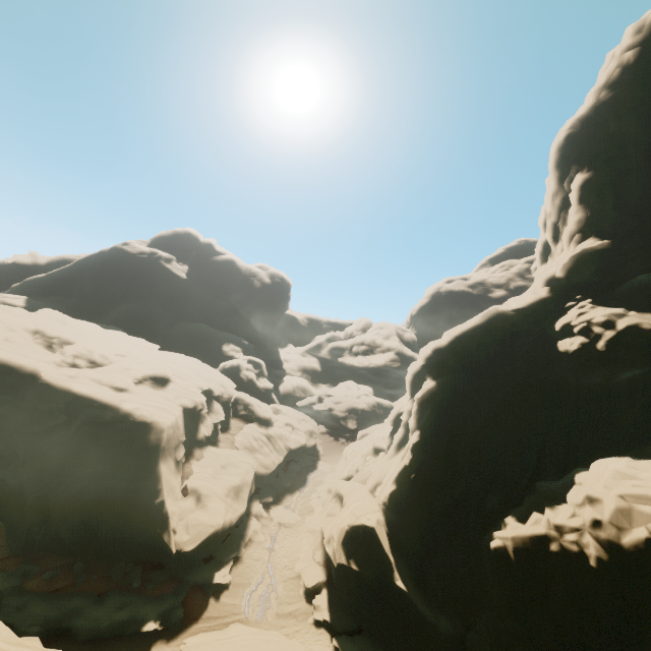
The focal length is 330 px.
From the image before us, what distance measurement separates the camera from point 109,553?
688 inches

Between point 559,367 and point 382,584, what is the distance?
15.3 metres

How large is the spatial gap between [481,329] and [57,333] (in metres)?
33.5

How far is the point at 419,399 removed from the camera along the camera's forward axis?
67.9 feet

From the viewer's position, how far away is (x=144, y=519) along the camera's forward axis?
19141mm

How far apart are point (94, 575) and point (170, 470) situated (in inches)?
242

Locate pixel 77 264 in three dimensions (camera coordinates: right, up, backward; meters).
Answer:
(-43.42, 10.61, -57.06)

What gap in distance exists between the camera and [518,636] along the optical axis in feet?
40.3

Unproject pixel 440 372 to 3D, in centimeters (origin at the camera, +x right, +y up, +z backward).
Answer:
(786, -322, -2216)

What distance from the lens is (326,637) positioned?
17.7 meters

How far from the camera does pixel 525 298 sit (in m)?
21.9

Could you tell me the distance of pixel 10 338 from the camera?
24344 millimetres

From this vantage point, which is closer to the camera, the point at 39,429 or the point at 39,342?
the point at 39,429

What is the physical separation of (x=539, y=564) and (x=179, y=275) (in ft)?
209

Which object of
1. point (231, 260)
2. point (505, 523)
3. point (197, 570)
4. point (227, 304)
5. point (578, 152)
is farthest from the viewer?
point (231, 260)

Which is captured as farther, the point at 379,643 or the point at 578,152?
the point at 578,152

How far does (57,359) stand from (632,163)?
42.1m

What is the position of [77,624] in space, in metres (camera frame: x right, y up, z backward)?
(-11.74, -14.15, -15.43)

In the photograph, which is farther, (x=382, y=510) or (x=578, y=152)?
(x=578, y=152)

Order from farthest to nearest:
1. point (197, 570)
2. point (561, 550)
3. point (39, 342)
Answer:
1. point (39, 342)
2. point (197, 570)
3. point (561, 550)

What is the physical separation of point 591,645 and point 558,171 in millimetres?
28537

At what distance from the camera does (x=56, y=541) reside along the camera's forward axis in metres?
17.3

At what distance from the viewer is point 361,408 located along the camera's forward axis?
56.2 m
